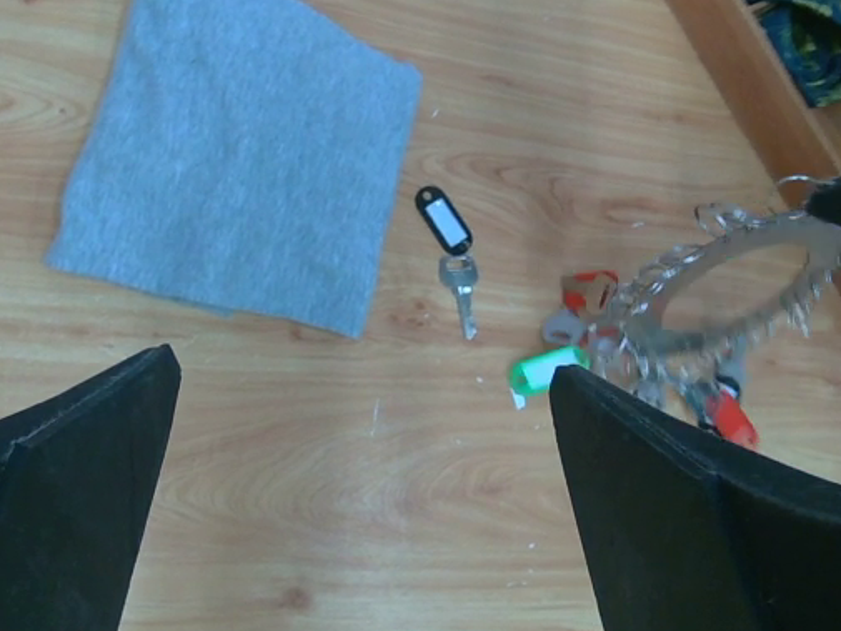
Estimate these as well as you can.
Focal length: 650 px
**Question:** After trading the spots of the grey cloth square at (232,183) and the small key at (458,273), which way would the small key at (458,273) have moved in the picture, right or left?
**Answer:** left

**Question:** If a person looks straight into the lens, is the grey cloth square at (232,183) on their left side relative to the small key at (458,273)?
**Answer:** no

